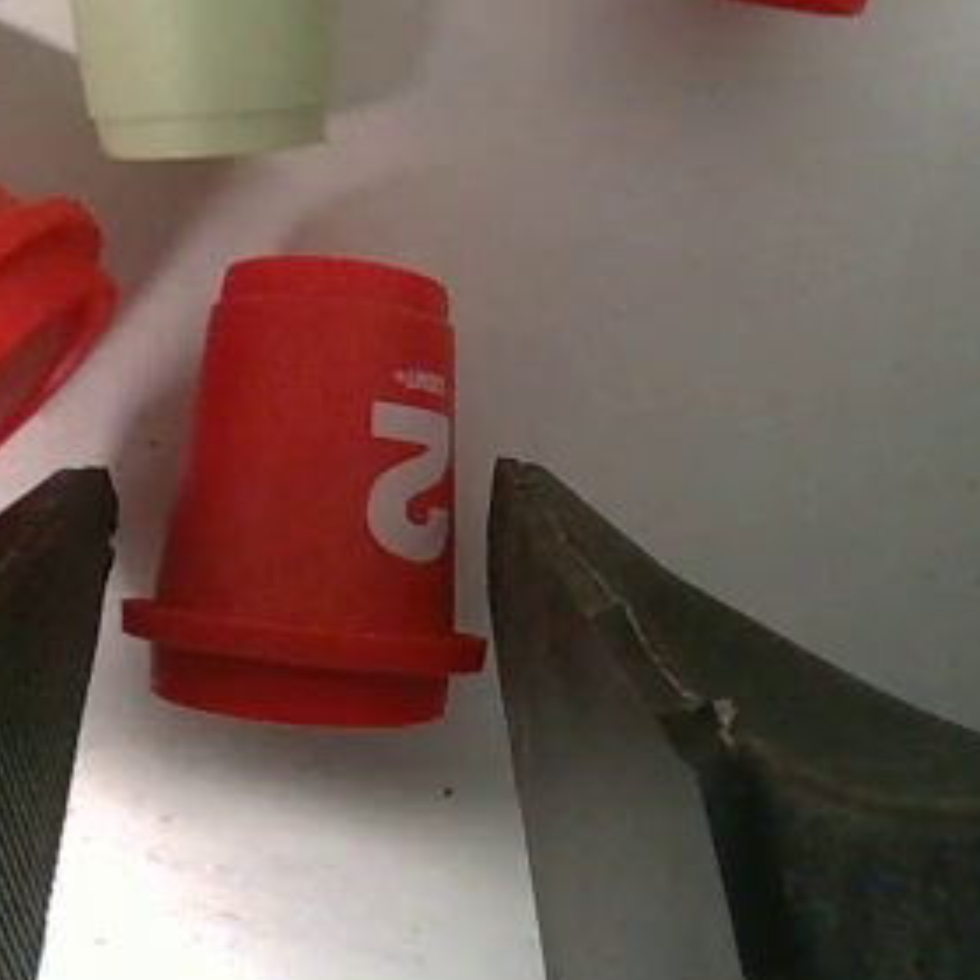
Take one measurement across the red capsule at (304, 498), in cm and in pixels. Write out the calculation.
Actual span ≈ 4.5 cm
Edges: (304, 257), (304, 722)
Span in pixels = 722 - 257 = 465 px
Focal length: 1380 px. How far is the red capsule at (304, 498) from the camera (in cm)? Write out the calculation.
Distance = focal length · actual span / span in pixels = 1380 · 4.5 / 465 = 13.4 cm
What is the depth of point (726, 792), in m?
0.065
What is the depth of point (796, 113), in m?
0.158
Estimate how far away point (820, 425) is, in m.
0.158
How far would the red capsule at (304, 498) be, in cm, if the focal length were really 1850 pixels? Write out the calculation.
Distance = focal length · actual span / span in pixels = 1850 · 4.5 / 465 = 17.9 cm
